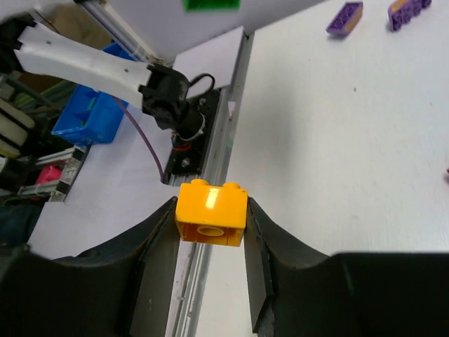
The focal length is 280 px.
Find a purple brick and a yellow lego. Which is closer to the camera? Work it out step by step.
Purple brick: pixel (339, 24), depth ≈ 46.7 cm
Yellow lego: pixel (211, 212), depth ≈ 12.3 cm
Depths: 12.3 < 46.7
Closer: yellow lego
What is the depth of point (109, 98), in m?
0.777
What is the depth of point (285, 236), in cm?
9.3
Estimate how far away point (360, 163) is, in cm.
35.7
